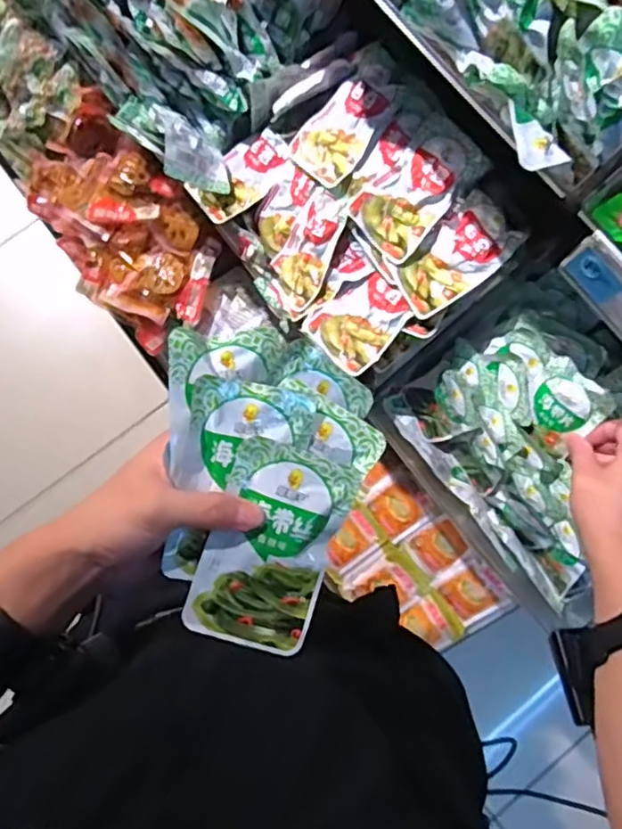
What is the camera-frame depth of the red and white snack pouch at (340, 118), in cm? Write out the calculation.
Edges: (392, 61), (306, 173)
True size across the line of sight ~ 13.3 cm
Size in the image = sqrt((392 - 306)**2 + (173 - 61)**2) = 141 px
Focal length ~ 620 px
Depth = focal length * true size / size in the image = 620 * 13.3 / 141 = 58.5 cm
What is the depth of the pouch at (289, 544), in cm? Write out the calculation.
Edges: (305, 451), (237, 644)
True size across the line of sight ~ 12.1 cm
Size in the image = sqrt((305 - 237)**2 + (644 - 451)**2) = 205 px
Depth = focal length * true size / size in the image = 620 * 12.1 / 205 = 36.6 cm
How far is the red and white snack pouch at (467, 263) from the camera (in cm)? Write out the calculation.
Edges: (408, 304), (502, 214)
True size across the line of sight ~ 11.9 cm
Size in the image = sqrt((502 - 408)**2 + (304 - 214)**2) = 130 px
Depth = focal length * true size / size in the image = 620 * 11.9 / 130 = 56.8 cm
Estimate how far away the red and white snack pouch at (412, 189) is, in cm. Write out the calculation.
Edges: (459, 128), (369, 243)
True size across the line of sight ~ 13.1 cm
Size in the image = sqrt((459 - 369)**2 + (243 - 128)**2) = 146 px
Depth = focal length * true size / size in the image = 620 * 13.1 / 146 = 55.6 cm
